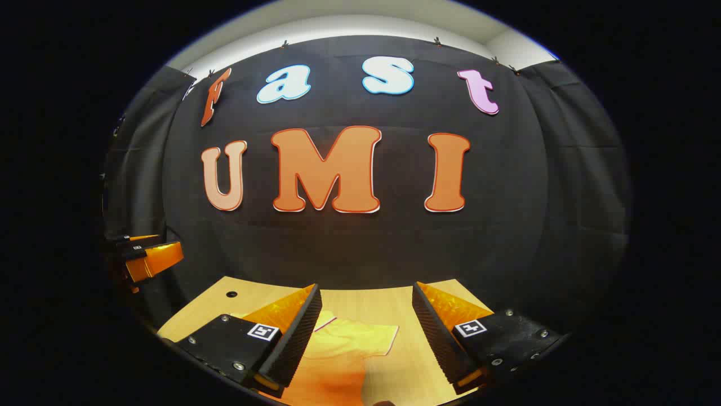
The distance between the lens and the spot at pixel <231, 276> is 0.66 m.
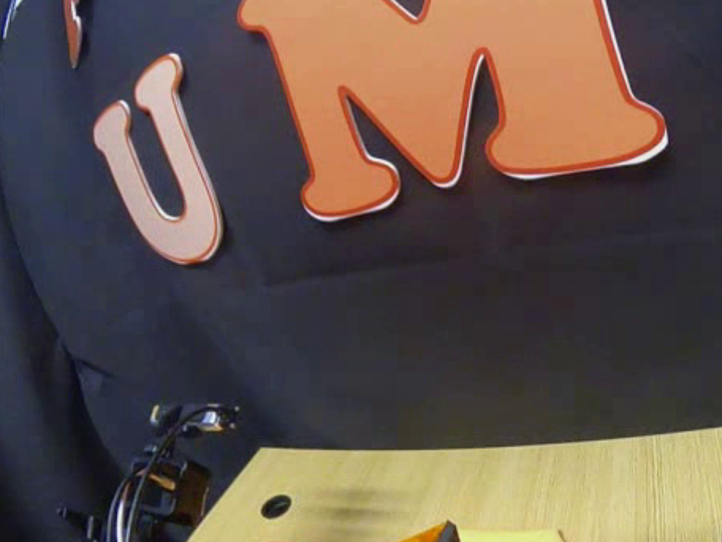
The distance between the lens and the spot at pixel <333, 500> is 0.66 m.
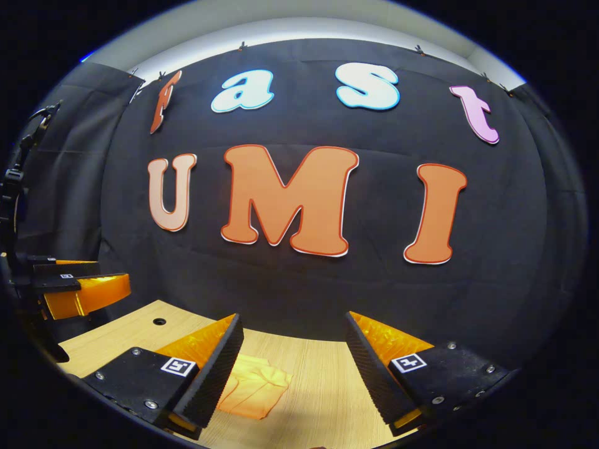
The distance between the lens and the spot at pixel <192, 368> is 0.06 m.
